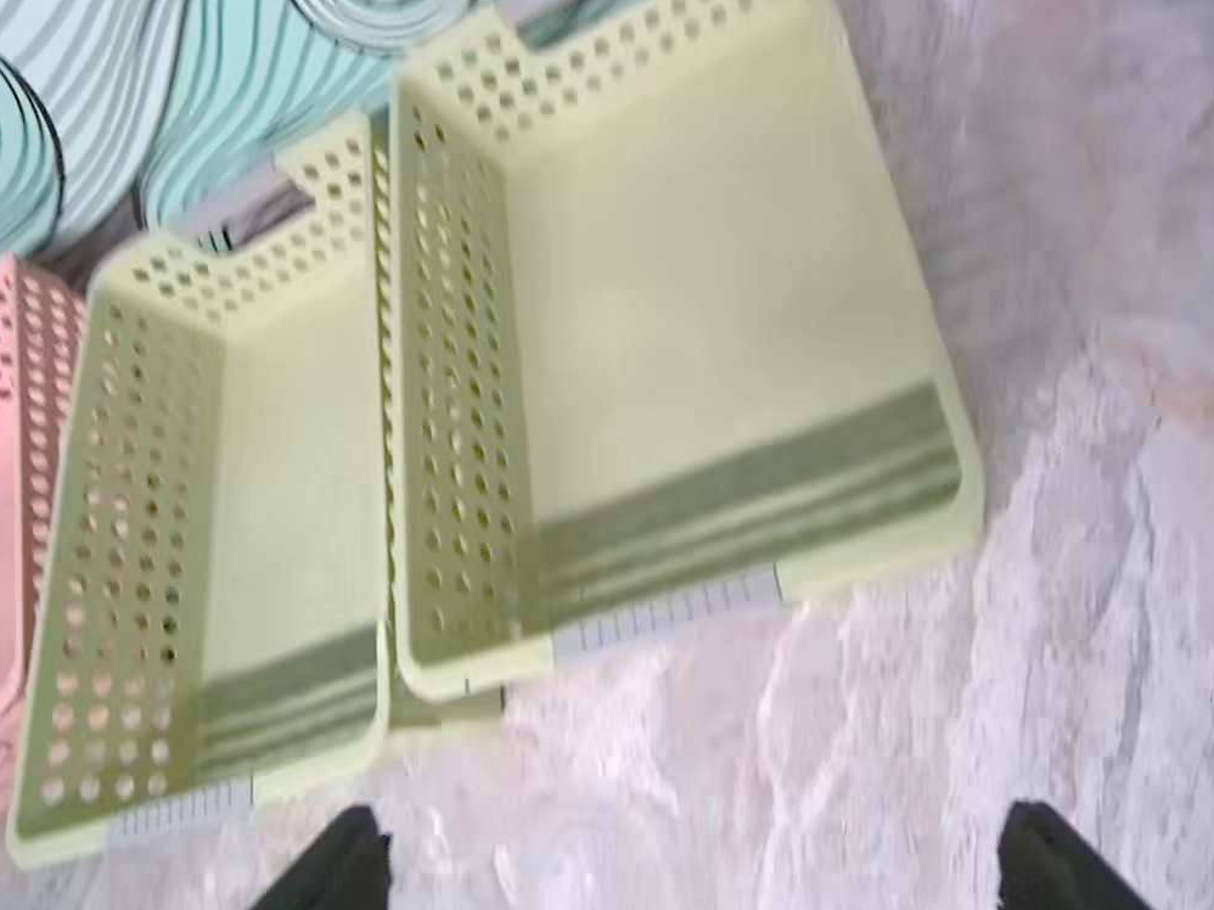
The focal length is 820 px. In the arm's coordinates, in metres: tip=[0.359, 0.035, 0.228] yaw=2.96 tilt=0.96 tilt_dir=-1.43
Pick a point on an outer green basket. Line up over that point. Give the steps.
Outer green basket: at (213, 697)
Spot straight below the gripper: (949, 804)
Error right in the image ≈ -0.373 m
Error up in the image ≈ 0.048 m
Image right, in the arm's axes = (cos(yaw), sin(yaw)) = (cos(2.96), sin(2.96)) = (-0.984, 0.181)
Image up, in the arm's axes = (-sin(yaw), cos(yaw)) = (-0.181, -0.984)
Move = error right × image right + error up × image up = -0.373 × (-0.984, 0.181) + 0.048 × (-0.181, -0.984) = (0.358, -0.115) m
New position = tip + move = (0.359, 0.035) + (0.358, -0.115) = (0.717, -0.080) m
Distance to move = √(0.358² + (-0.115)²) = 0.376 m
Lined up before moving (within 0.02 m)? 0.376 ≥ 0.02, so no
